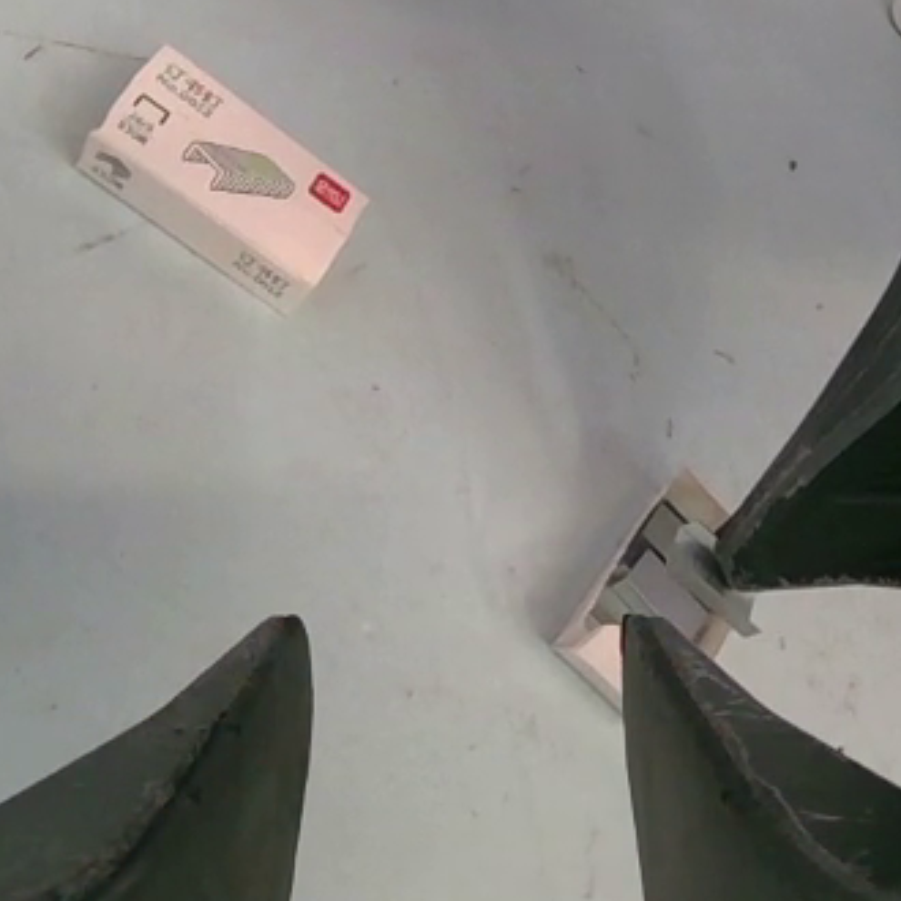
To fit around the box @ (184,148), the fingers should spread 32 mm.
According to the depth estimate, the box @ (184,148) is 242 mm from the camera.
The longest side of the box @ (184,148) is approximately 53 mm.
